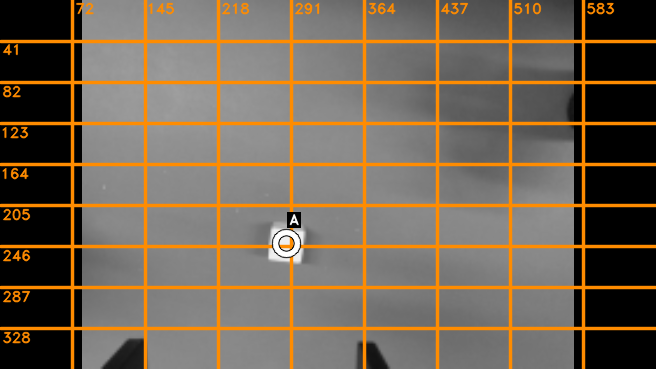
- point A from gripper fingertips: 36 cm
